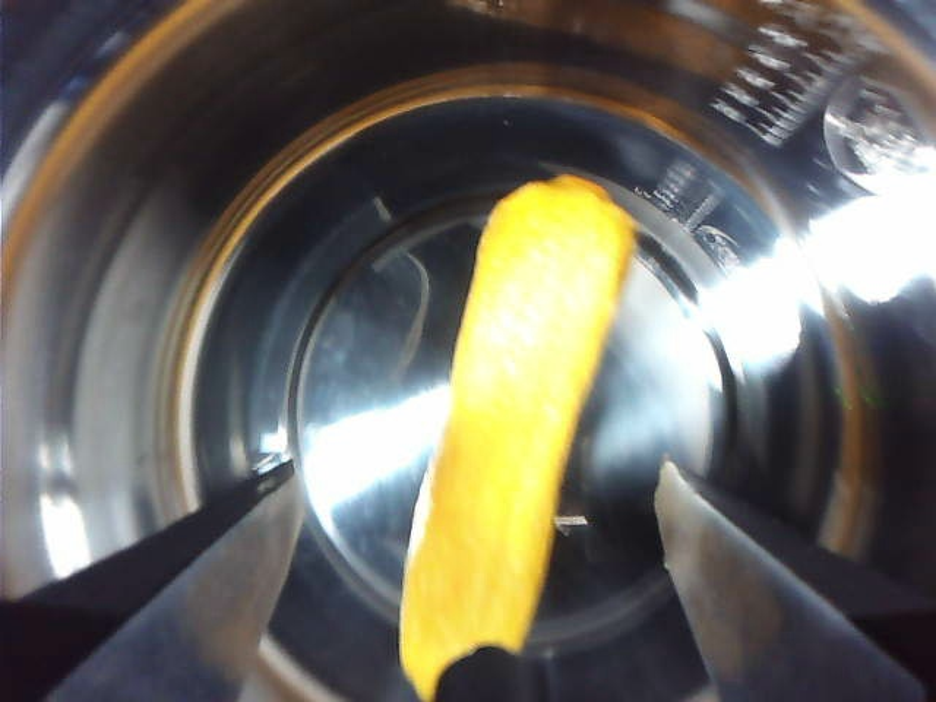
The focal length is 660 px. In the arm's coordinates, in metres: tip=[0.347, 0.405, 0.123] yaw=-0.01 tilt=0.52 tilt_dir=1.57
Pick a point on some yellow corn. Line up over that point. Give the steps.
Yellow corn: at (519, 424)
Going straight down, the gripper lands at: (478, 473)
Gap right in the image ≈ 0.010 m
Gap up in the image ≈ 0.011 m
Image right, in the arm's axes = (cos(yaw), sin(yaw)) = (cos(-0.01), sin(-0.01)) = (1.000, -0.010)
Image up, in the arm's axes = (-sin(yaw), cos(yaw)) = (0.010, 1.000)
Move = gap right × image right + gap up × image up = 0.010 × (1.000, -0.010) + 0.011 × (0.010, 1.000) = (0.010, 0.011) m
Target = tip + move = (0.347, 0.405) + (0.010, 0.011) = (0.357, 0.416) m
Distance to move = √(0.010² + 0.011²) = 0.015 m
Lined up before the move (within 0.02 m)? 0.015 < 0.02, so yes
